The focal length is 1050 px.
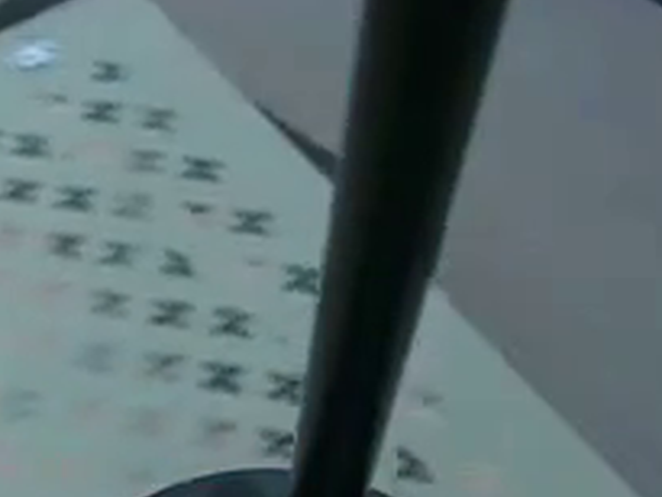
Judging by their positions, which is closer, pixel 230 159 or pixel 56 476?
pixel 56 476

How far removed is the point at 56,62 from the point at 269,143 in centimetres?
4.9

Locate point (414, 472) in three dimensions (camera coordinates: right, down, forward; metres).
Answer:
(0.014, 0.038, 0.176)

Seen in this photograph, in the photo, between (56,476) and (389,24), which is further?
(56,476)

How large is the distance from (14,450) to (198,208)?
0.060 m

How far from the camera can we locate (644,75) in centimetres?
164.8

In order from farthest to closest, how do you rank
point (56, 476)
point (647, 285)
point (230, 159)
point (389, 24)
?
point (647, 285) > point (230, 159) > point (56, 476) > point (389, 24)

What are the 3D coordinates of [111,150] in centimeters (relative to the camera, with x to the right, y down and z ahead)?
(-4.4, -1.9, 20.9)

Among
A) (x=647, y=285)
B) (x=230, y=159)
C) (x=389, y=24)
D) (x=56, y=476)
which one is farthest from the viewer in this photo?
(x=647, y=285)

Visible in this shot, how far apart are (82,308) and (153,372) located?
19 millimetres

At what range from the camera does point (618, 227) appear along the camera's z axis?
1.468m

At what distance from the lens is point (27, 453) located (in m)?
0.168

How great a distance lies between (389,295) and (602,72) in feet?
5.404

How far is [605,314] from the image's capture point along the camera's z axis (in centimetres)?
138.3

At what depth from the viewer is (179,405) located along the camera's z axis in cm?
17.8

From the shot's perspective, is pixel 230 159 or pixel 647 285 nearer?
pixel 230 159

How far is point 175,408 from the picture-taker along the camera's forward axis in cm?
17.7

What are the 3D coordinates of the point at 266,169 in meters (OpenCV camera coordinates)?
(-0.013, -0.015, 0.210)

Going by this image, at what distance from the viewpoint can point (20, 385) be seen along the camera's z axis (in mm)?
175

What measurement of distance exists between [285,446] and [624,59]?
158.2 centimetres

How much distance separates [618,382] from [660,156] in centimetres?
38.4

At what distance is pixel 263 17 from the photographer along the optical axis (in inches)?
63.71

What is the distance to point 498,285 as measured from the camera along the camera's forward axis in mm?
1386
